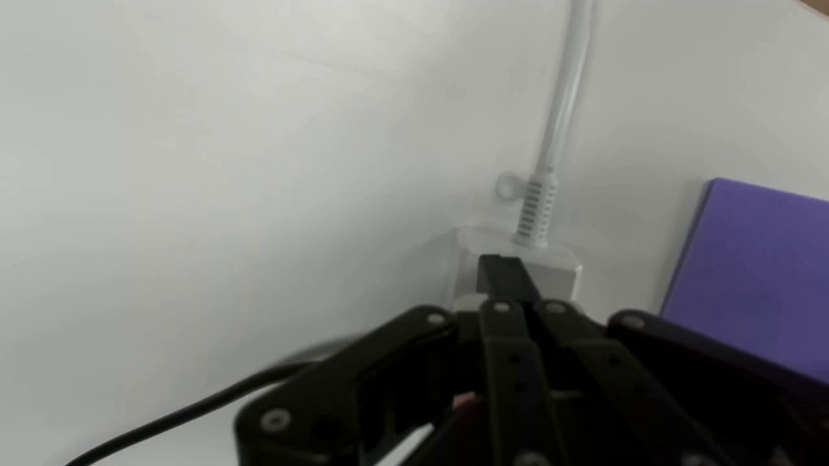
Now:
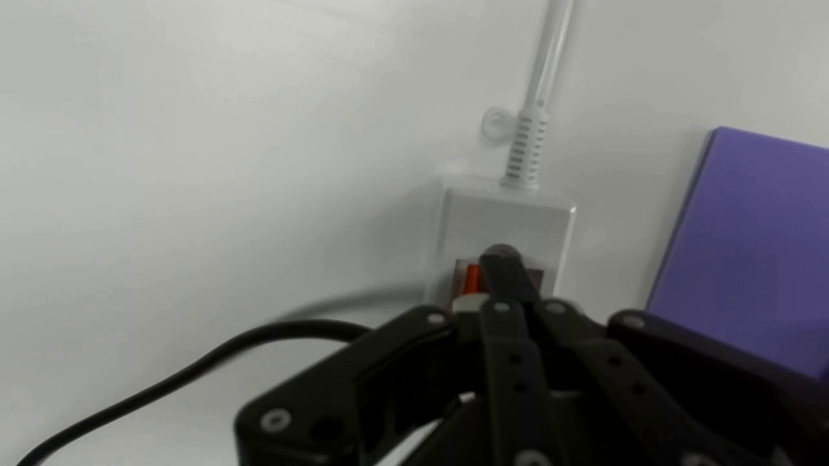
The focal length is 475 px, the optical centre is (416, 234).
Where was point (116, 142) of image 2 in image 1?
[159, 189]
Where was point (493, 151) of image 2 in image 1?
[505, 210]
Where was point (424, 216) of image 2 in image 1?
[440, 263]
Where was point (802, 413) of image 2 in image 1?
on the gripper
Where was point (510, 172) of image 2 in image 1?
[521, 230]
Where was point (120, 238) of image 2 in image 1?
[158, 275]
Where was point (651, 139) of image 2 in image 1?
[654, 197]
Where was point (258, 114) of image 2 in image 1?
[290, 166]
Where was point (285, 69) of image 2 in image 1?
[316, 127]
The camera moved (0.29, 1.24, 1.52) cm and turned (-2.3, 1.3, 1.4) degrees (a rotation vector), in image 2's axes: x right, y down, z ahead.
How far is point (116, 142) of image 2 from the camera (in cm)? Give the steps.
In image 1: (159, 189)
Lens distortion: small
With the camera's turn undone = (159, 189) rotated by (2.3, -1.3, -1.4) degrees = (142, 176)
Shift in y = 176 - 142 = 34 px
Pixels from centre = 176 - 234 = -58 px
Depth = (focal length · move down - pixels from centre · move ahead) / shift = (475 · 1.24 - (-58) · 1.52) / 34 = (589 - (-88.16)) / 34 = 677.16 / 34 = 19.9 cm
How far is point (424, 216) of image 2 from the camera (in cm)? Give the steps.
In image 1: (440, 263)
Lens distortion: small
With the camera's turn undone = (440, 263) rotated by (2.3, -1.3, -1.4) degrees = (430, 243)
Shift in y = 243 - 216 = 27 px
Pixels from centre = 243 - 234 = 9 px
Depth = (focal length · move down - pixels from centre · move ahead) / shift = (475 · 1.24 - 9 · 1.52) / 27 = (589 - 13.68) / 27 = 575.32 / 27 = 21.3 cm
